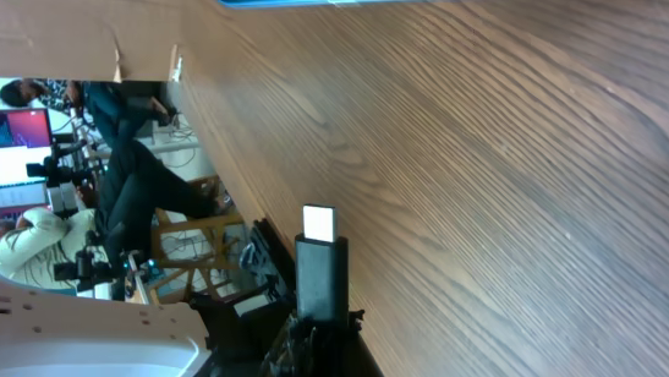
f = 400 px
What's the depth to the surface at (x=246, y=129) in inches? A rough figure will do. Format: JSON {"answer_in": 23}
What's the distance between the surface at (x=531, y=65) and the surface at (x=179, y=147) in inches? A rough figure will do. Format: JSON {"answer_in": 119}
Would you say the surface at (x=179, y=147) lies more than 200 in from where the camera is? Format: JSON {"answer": false}
